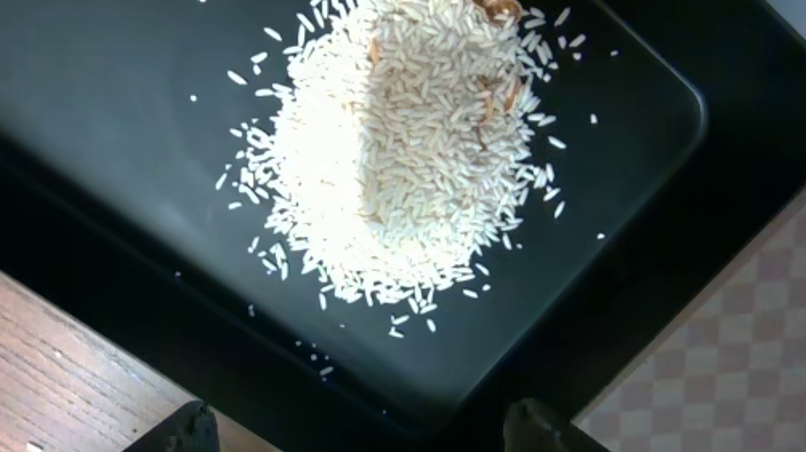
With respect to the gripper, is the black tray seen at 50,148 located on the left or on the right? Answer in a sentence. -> The black tray seen at 50,148 lies to the gripper's left.
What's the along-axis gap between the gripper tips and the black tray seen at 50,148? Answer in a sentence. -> Only counting the approach direction, the black tray seen at 50,148 is forward of the fingertip plane by 4.3 in.
